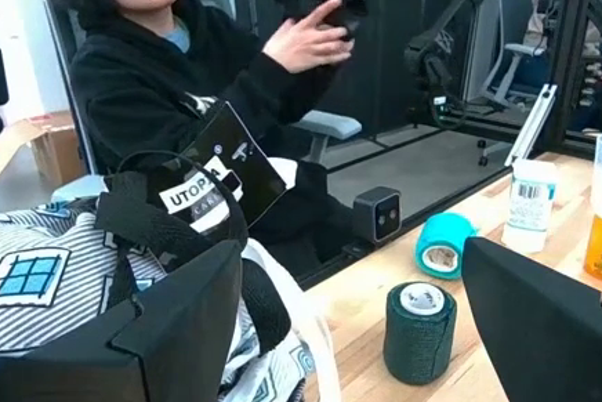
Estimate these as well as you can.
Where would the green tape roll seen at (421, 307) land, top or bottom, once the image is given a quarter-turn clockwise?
bottom
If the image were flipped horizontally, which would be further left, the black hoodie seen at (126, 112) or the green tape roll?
the green tape roll
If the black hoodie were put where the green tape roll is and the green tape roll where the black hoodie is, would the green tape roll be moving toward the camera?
no
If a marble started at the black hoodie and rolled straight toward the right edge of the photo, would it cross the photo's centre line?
yes
